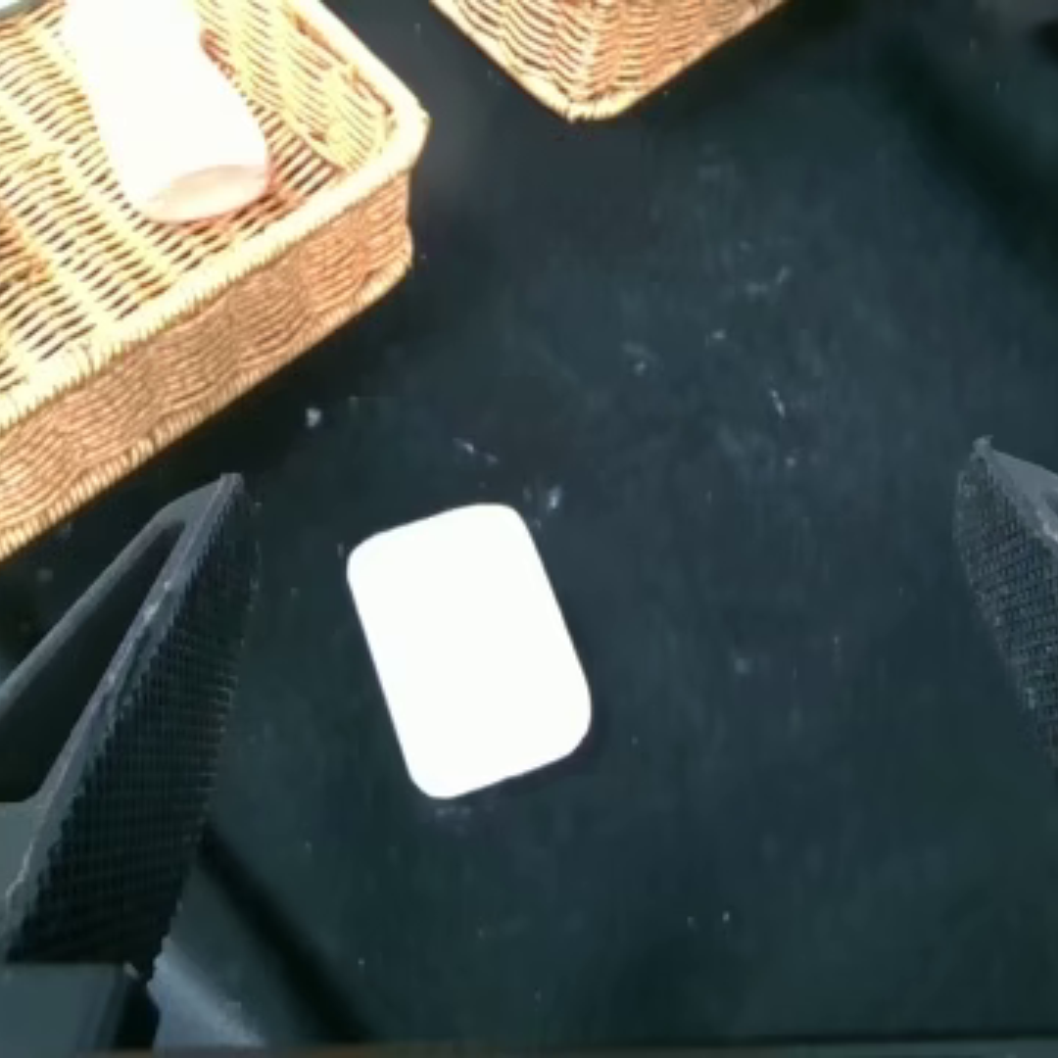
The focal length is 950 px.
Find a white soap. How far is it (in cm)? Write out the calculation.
Location: (459, 612)
Edges: (428, 520), (512, 774)
Size in the image = sqrt((512 - 428)**2 + (774 - 520)**2) = 268 px
Physical size ~ 8.4 cm
Distance = focal length * physical size / size in the image = 950 * 8.4 / 268 = 29.8 cm
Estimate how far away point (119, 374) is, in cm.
28.1
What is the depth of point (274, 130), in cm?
37.4
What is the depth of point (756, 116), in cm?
43.2
